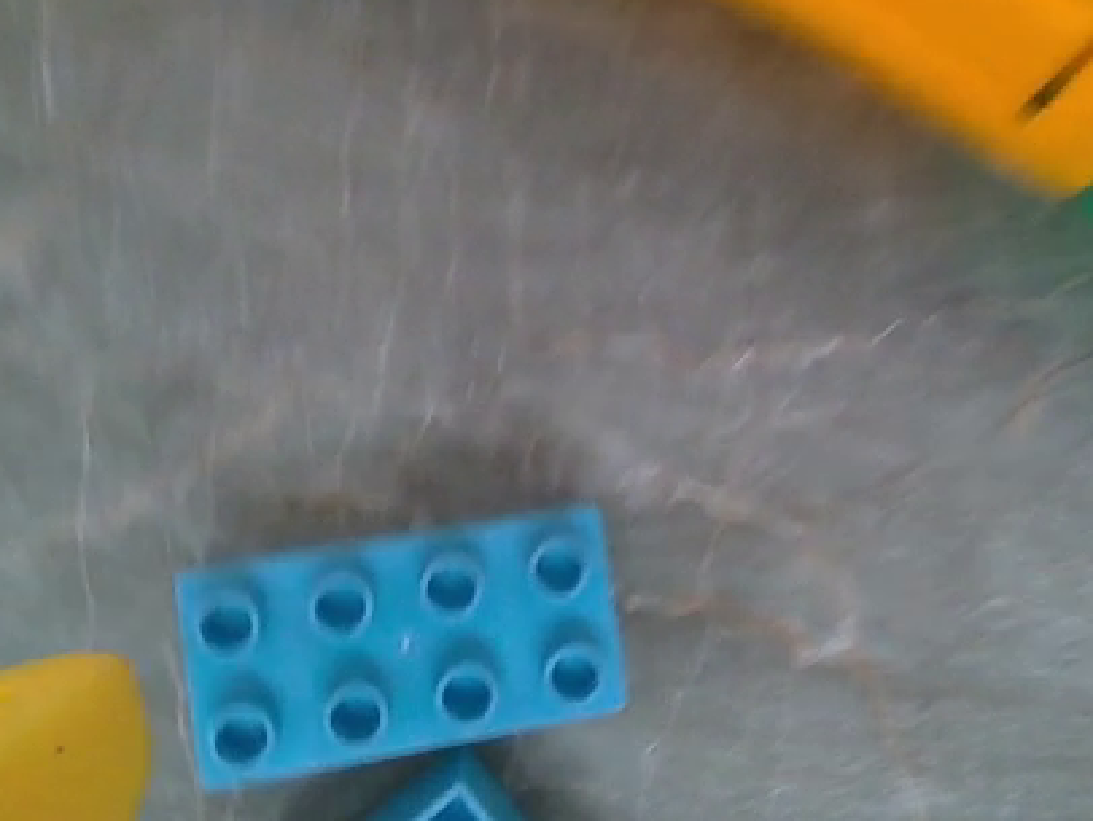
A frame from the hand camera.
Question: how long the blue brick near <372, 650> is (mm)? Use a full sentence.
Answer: The estimated length of the blue brick near <372, 650> is 63 millimeters.

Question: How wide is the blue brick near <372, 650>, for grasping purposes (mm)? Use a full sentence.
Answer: For the blue brick near <372, 650>, the width is 31 millimeters.

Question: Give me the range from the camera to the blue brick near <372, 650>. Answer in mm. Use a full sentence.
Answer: Along the camera's viewing axis, the blue brick near <372, 650> is 156 millimeters out.

